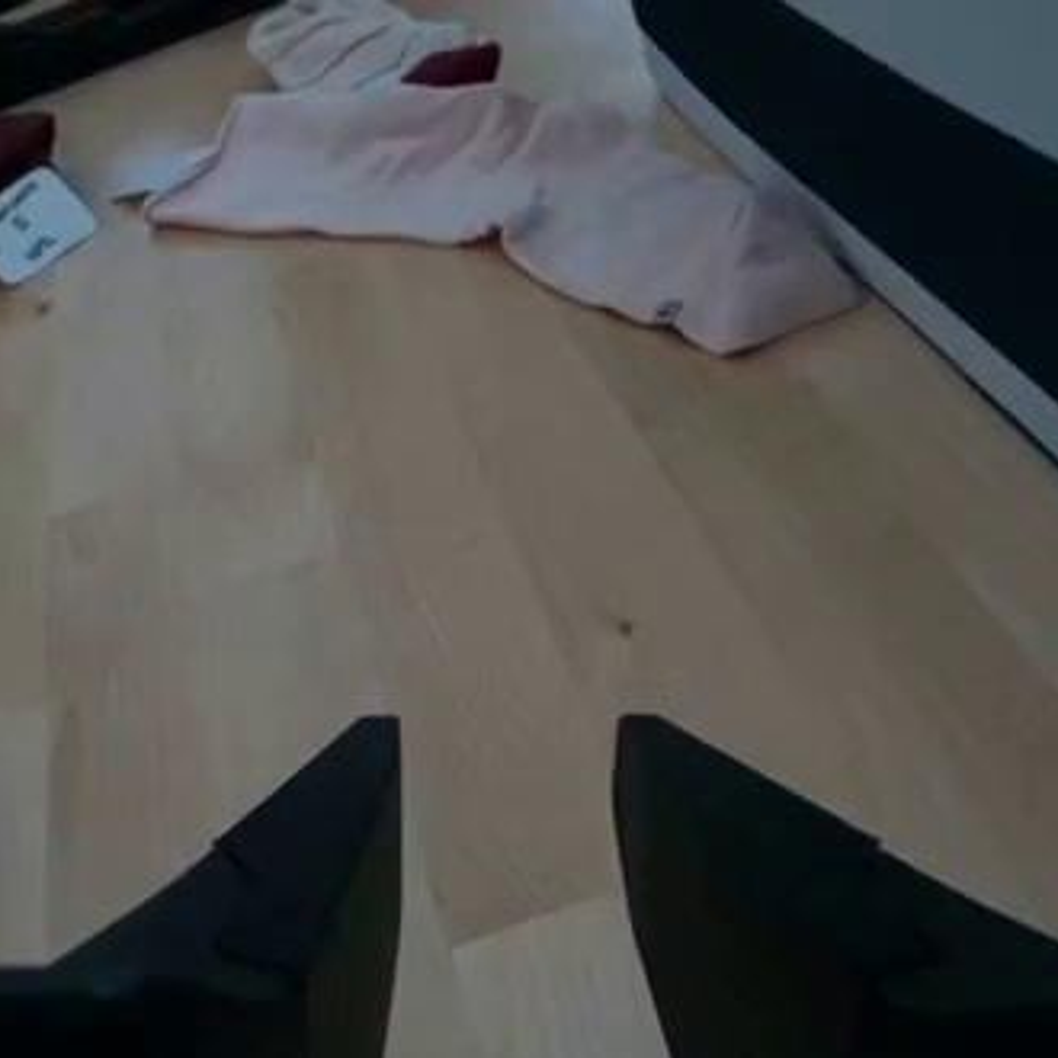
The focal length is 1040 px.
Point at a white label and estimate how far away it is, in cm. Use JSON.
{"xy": [33, 222], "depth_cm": 44.4}
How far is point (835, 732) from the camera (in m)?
0.212
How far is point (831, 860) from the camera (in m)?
0.072
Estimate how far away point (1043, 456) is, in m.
0.243
